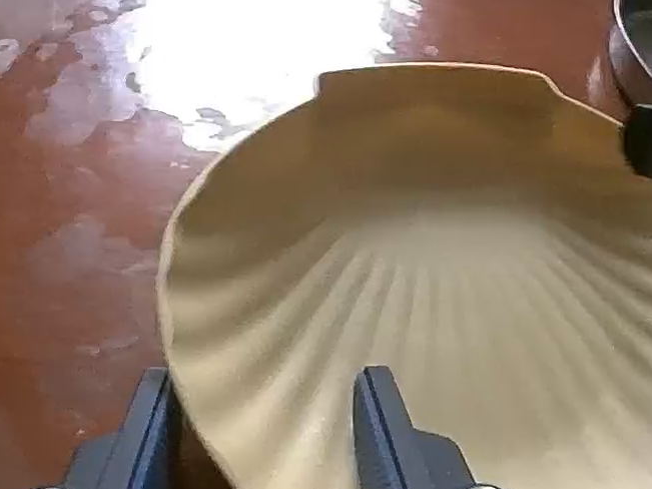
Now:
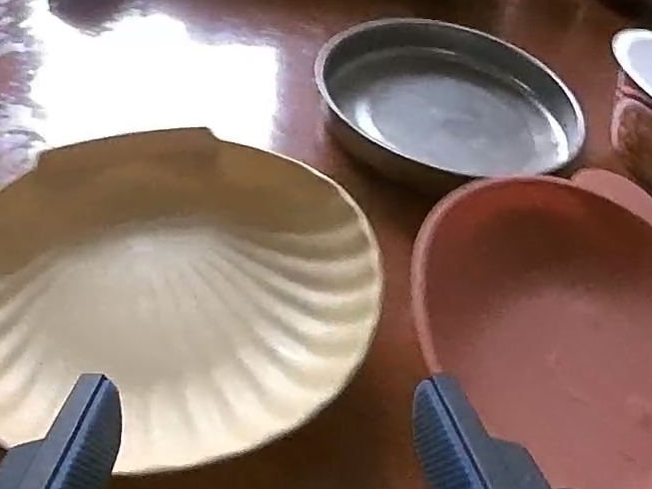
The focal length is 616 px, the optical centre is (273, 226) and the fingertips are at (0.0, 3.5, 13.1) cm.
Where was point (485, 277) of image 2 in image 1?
out of view
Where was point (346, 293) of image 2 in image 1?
out of view
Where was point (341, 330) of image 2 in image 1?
out of view
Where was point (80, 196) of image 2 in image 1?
[360, 141]
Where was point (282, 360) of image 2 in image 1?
out of view
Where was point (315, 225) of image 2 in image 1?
out of view
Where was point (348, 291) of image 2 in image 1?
out of view
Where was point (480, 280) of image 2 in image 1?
out of view
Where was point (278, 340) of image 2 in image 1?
out of view
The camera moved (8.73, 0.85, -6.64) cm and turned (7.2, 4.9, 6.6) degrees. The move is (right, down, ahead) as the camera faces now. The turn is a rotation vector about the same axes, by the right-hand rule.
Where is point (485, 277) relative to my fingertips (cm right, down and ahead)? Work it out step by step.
Same point in image 1: out of view, so can't triangulate
Estimated depth ≈ 22.2 cm
Right of the camera ≈ 8.0 cm
Down from the camera ≈ 1.9 cm
From the fingertips = (right, down, depth) − fingertips = (8.0, 1.9, 22.2) − (0.0, 3.5, 13.1) = (8.0, -1.6, 9.1) cm
Between the fingers? no
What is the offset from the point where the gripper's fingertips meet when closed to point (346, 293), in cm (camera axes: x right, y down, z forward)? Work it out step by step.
Same point in image 1: out of view, so can't triangulate
Estimated depth ≈ 20.3 cm
Right of the camera = (x − centre x) × depth ÷ focal length = (346 − 273) × 20.3 ÷ 616 = 2.4 cm
Down from the camera = (y − centre y) × depth ÷ focal length = (293 − 226) × 20.3 ÷ 616 = 2.2 cm
From the fingertips = (right, down, depth) − fingertips = (2.4, 2.2, 20.3) − (0.0, 3.5, 13.1) = (2.4, -1.3, 7.2) cm
Between the fingers? no
